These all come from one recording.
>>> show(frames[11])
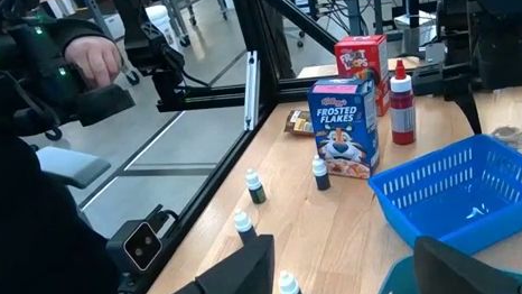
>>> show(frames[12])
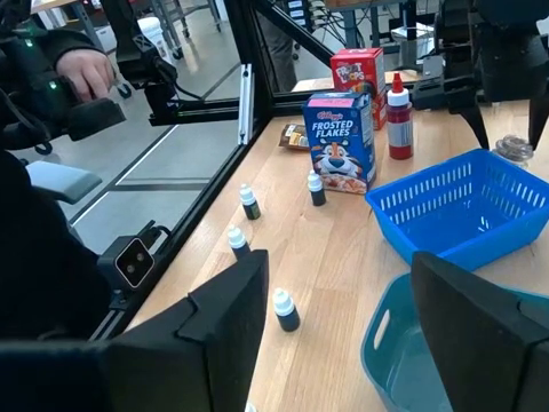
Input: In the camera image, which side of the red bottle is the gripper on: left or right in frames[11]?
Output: Left
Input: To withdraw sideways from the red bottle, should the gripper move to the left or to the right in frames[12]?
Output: Left
